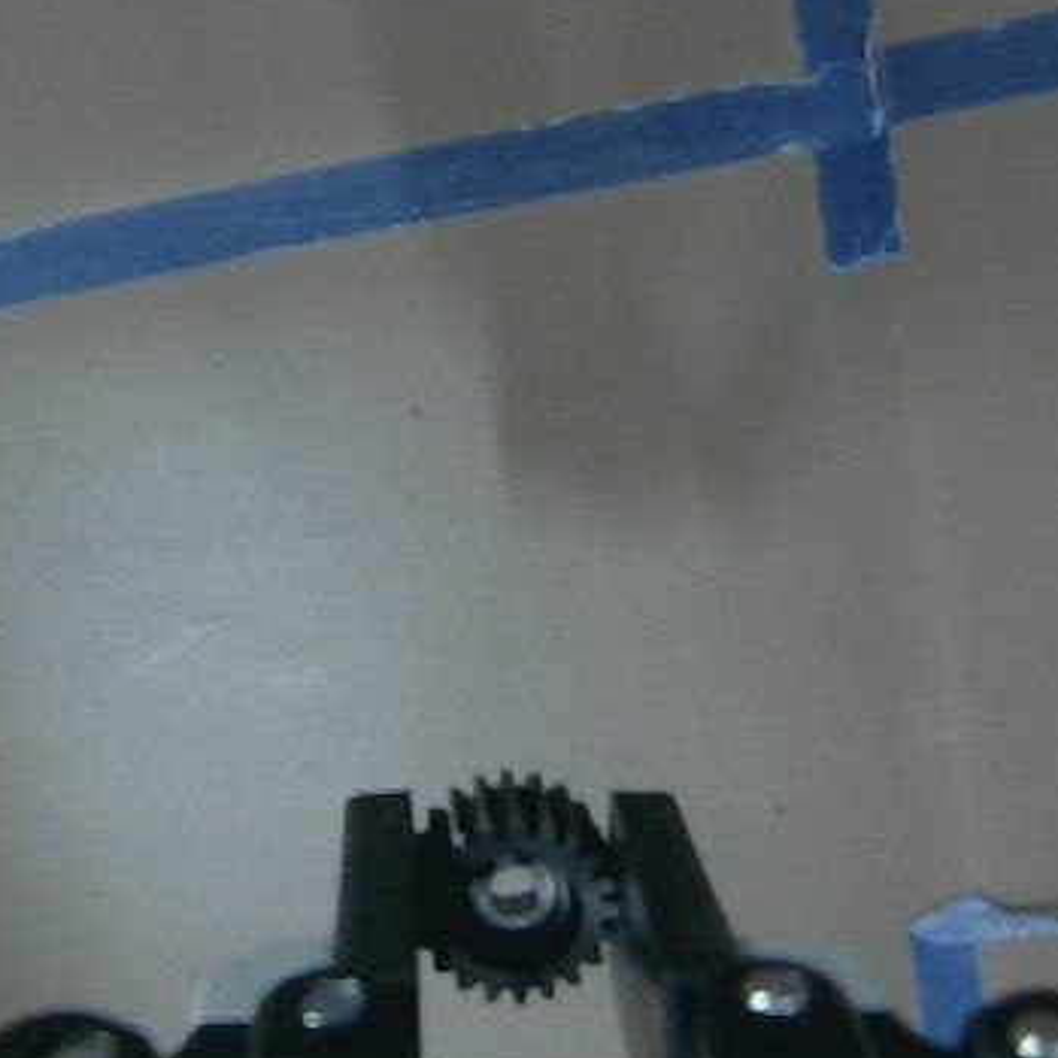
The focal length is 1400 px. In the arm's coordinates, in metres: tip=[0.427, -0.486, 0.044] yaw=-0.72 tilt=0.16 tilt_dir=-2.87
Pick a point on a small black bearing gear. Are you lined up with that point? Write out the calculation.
Small black bearing gear: at (516, 874)
Where the gripper would land: (512, 890)
Error right in the picture ≈ 0.001 m
Error up in the picture ≈ 0.010 m
Picture right, in the arm's axes = (cos(yaw), sin(yaw)) = (cos(-0.72), sin(-0.72)) = (0.752, -0.659)
Picture up, in the arm's axes = (-sin(yaw), cos(yaw)) = (0.659, 0.752)
Move = error right × picture right + error up × picture up = 0.001 × (0.752, -0.659) + 0.010 × (0.659, 0.752) = (0.007, 0.007) m
Target = tip + move = (0.427, -0.486) + (0.007, 0.007) = (0.434, -0.479) m
Length of the move = √(0.007² + 0.007²) = 0.010 m
Lined up (within 0.02 m)? 0.010 < 0.02, so yes
